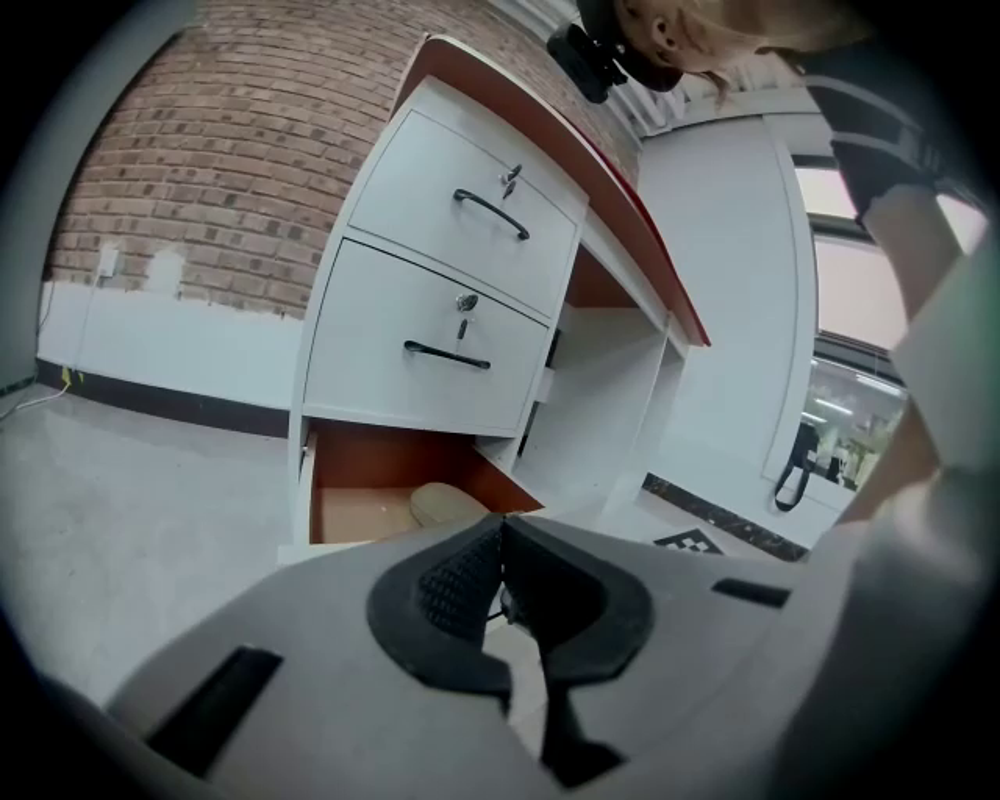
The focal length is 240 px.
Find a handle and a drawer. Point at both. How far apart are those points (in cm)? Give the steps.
Handle: pixel (460, 192), depth ≈ 21.9 cm
Drawer: pixel (383, 300), depth ≈ 22.5 cm
Offset across the image ≈ 15.4 cm
Depth offset = 22.5 − 21.9 = 0.6 cm
Distance = √(offset across the image² + depth offset²) = √(15.4² + 0.6²) = 15.4 cm
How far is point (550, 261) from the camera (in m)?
0.329
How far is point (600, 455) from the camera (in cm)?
78.5
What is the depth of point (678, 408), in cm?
104.1
